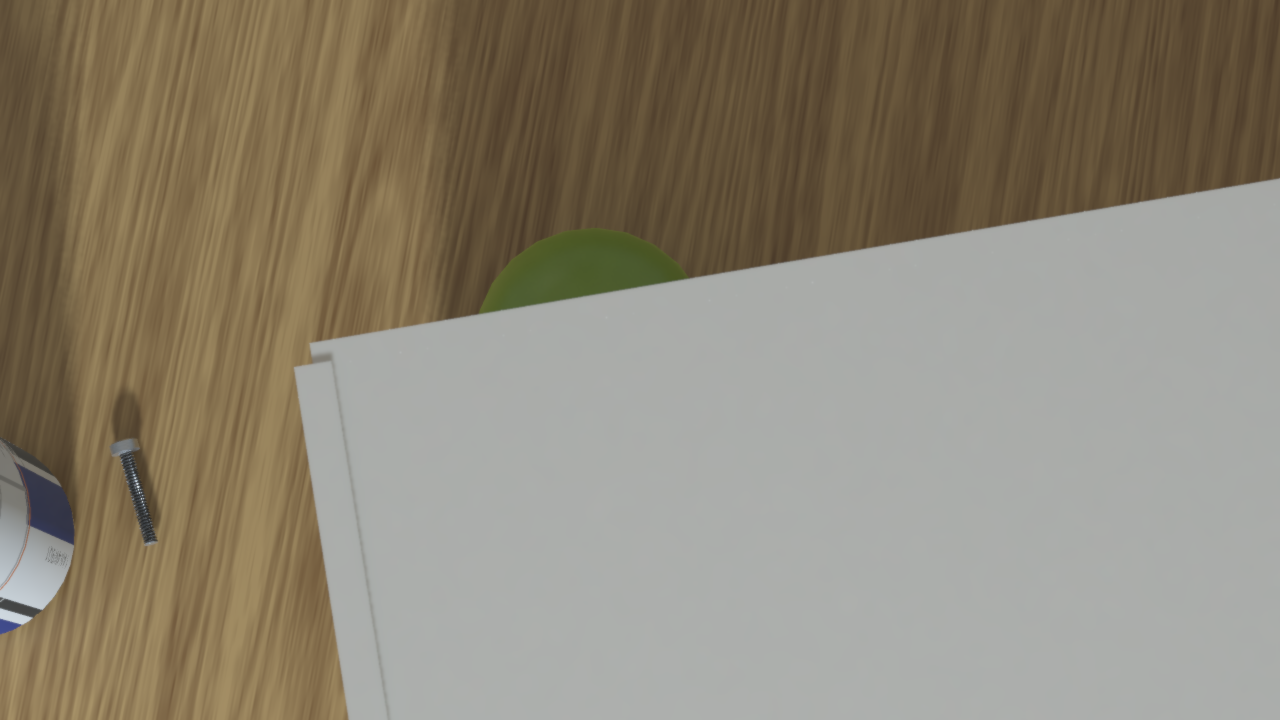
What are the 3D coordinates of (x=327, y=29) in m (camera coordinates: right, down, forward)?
(-0.085, -0.090, 0.768)

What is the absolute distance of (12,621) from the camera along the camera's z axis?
0.726m

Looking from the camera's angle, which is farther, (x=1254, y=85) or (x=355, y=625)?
(x=1254, y=85)

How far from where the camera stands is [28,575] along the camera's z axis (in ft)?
2.301

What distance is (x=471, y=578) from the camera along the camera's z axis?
44.4cm

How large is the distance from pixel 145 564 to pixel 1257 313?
37.9cm

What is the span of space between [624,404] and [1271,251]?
0.352 feet

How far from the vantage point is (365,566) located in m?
0.445

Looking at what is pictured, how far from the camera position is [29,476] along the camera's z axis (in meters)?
0.698

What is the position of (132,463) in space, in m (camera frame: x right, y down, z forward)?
(-0.135, 0.027, 0.746)

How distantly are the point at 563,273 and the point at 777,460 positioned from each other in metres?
0.263

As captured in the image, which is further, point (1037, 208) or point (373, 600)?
point (1037, 208)

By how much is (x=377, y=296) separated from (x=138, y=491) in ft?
0.269

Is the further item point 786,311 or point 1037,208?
point 1037,208

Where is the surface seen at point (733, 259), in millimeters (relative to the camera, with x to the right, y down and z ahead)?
(25, -27, 759)

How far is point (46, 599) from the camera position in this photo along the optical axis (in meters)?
0.734

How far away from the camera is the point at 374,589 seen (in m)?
0.444

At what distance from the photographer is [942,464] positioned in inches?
17.61

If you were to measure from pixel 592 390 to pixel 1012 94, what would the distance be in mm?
344

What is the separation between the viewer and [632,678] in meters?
0.442

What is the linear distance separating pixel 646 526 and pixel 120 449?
0.328 meters
